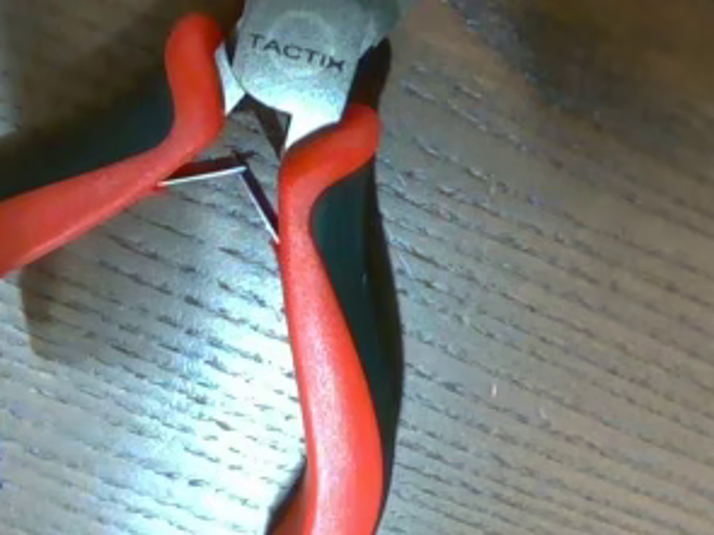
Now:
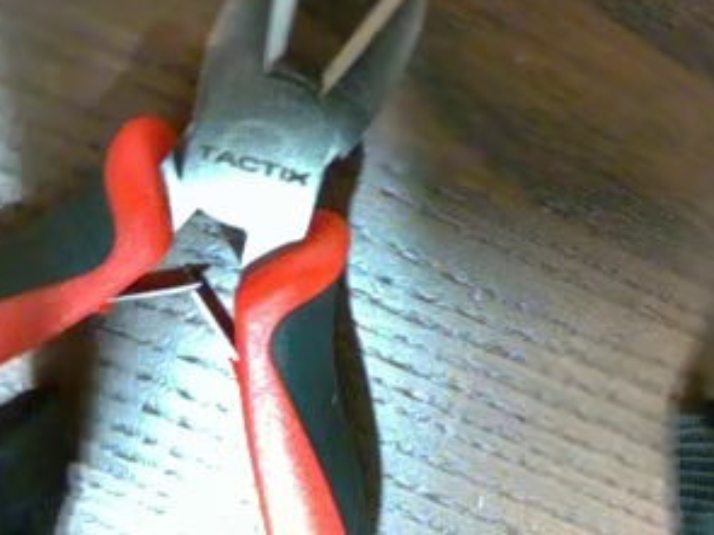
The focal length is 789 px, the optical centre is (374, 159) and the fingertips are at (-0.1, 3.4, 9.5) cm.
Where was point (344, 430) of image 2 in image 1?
[372, 312]
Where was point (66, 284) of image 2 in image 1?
[127, 165]
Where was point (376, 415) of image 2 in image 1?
[399, 305]
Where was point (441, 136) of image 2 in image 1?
[461, 37]
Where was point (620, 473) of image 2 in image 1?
[623, 362]
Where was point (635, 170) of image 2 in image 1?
[636, 72]
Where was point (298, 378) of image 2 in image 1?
[333, 255]
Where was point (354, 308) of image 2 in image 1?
[380, 201]
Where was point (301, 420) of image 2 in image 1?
[335, 293]
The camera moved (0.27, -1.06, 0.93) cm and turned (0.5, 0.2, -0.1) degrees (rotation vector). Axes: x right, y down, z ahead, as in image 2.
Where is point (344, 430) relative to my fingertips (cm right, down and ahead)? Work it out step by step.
Same point in image 1: (372, 312)
Lens distortion: small
Without the rotation = (372, 312) rotated by (-0.5, -0.2, 0.1) degrees = (369, 319)
Disparity in y = 319 − 430 = -111 px
Pixels from centre = 319 − 159 = 160 px
Depth = (focal length × move down − pixels from centre × move ahead) ÷ disparity = (789 × (-1.06) − 160 × 0.93) ÷ (-111) = (-836.34 − 148.8) ÷ (-111) = -985.14 ÷ (-111) = 8.9 cm
Right of the camera = (x − centre x) × depth ÷ focal length = (344 − 374) × 8.9 ÷ 789 = -0.3 cm
Down from the camera = (y − centre y) × depth ÷ focal length = (430 − 159) × 8.9 ÷ 789 = 3.1 cm
Offset = (right, down, depth) − fingertips = (-0.3, 3.1, 8.9) − (-0.1, 3.4, 9.5) = (-0.2, -0.3, -0.6) cm
Would closing now pinch that exact spot? yes
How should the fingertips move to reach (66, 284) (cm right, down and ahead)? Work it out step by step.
Same point in image 1: (127, 165)
Lens distortion: small
Without the rotation = (127, 165) rotated by (-0.5, -0.2, 0.1) degrees = (124, 171)
Disparity in y = 171 − 284 = -113 px
Pixels from centre = 171 − 159 = 12 px
Depth = (focal length × move down − pixels from centre × move ahead) ÷ disparity = (789 × (-1.06) − 12 × 0.93) ÷ (-113) = (-836.34 − 11.16) ÷ (-113) = -847.5 ÷ (-113) = 7.5 cm
Right of the camera = (x − centre x) × depth ÷ focal length = (66 − 374) × 7.5 ÷ 789 = -2.9 cm
Down from the camera = (y − centre y) × depth ÷ focal length = (284 − 159) × 7.5 ÷ 789 = 1.2 cm
Offset = (right, down, depth) − fingertips = (-2.9, 1.2, 7.5) − (-0.1, 3.4, 9.5) = (-2.8, -2.2, -2.0) cm
Would closing now pinch that exact spot? no
